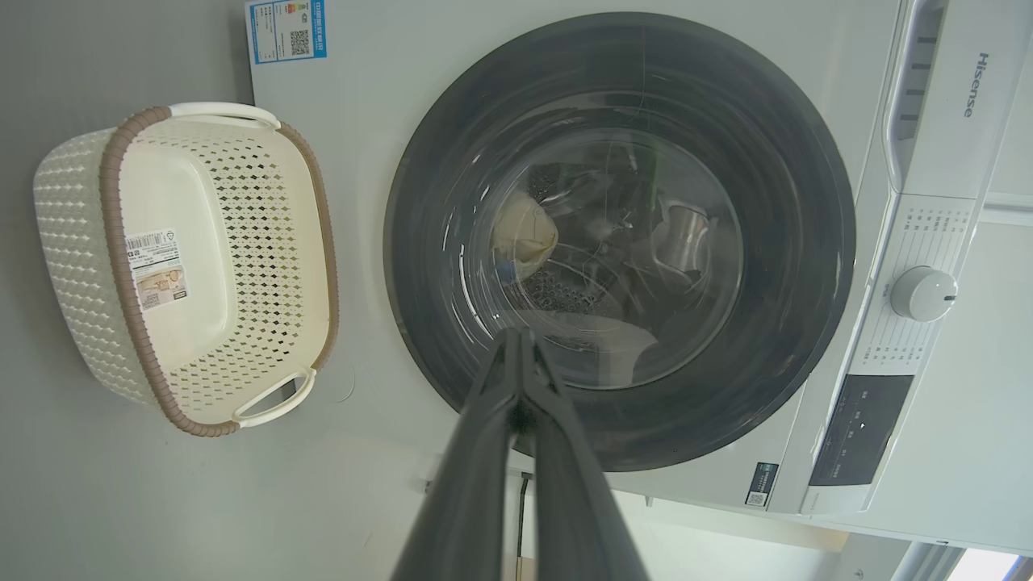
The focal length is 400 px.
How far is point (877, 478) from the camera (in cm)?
42.9
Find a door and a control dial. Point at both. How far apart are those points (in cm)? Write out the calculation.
Door: pixel (451, 160), depth ≈ 42.6 cm
Control dial: pixel (922, 291), depth ≈ 35.6 cm
Gap across the image ≈ 47.3 cm
Depth gap = 42.6 − 35.6 = 7.0 cm
Straight-line distance = √(gap across the image² + depth gap²) = √(47.3² + 7.0²) = 47.8 cm
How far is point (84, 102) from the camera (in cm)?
34.0
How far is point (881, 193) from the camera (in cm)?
35.9
